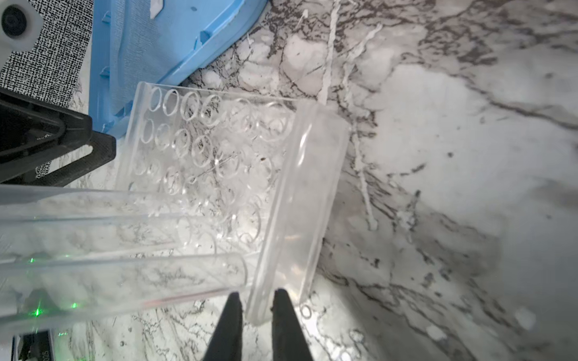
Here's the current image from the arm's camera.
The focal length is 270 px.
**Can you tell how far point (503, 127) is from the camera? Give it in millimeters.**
93 mm.

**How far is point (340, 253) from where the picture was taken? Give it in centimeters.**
11.8 cm.

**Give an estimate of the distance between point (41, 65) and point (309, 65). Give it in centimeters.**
48.2 cm.

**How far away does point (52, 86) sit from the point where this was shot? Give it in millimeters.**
387 mm.

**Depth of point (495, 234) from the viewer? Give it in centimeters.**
9.3 cm.

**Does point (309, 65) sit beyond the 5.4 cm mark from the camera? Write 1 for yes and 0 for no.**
1

